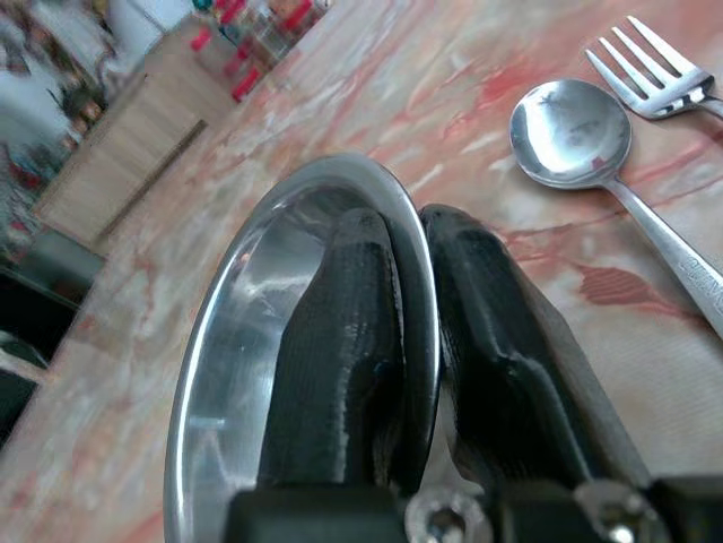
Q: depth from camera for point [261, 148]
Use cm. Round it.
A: Roughly 54 centimeters from the viewpoint.
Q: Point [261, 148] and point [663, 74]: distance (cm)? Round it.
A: My estimate is 45 centimeters.
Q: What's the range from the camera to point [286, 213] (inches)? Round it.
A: Somewhere near 6 inches.
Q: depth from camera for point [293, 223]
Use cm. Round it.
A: That's 16 centimeters.
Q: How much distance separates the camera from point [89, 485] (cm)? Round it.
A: About 33 centimeters.
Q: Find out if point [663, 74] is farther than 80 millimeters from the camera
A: Yes
